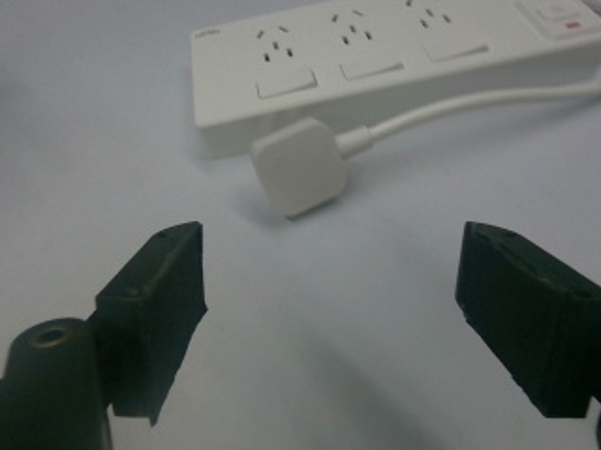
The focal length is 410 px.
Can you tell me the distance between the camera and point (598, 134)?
197 mm

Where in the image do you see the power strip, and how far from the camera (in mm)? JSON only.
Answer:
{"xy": [395, 57], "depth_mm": 209}

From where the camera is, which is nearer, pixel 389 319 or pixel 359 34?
pixel 389 319

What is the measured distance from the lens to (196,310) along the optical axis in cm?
9.4

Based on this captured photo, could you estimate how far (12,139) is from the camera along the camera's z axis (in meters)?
0.25

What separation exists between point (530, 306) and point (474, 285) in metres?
0.02

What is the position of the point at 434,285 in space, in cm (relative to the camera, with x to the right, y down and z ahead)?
(5.4, 2.4, 16.4)

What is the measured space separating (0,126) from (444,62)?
26.8 cm

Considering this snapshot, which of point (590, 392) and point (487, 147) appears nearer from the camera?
point (590, 392)

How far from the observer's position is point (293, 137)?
0.17 m

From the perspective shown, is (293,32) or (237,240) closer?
(237,240)

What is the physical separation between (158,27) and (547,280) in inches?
12.46

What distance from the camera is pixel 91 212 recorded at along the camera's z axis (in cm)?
20.6

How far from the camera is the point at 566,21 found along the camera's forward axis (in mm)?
208

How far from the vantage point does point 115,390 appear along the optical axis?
71 mm

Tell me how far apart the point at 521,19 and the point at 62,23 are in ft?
1.08

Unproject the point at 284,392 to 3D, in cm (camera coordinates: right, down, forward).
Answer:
(-0.6, 6.1, 14.7)

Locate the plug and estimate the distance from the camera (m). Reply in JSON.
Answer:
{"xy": [301, 165], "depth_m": 0.174}

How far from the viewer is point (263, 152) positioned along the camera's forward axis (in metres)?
0.17
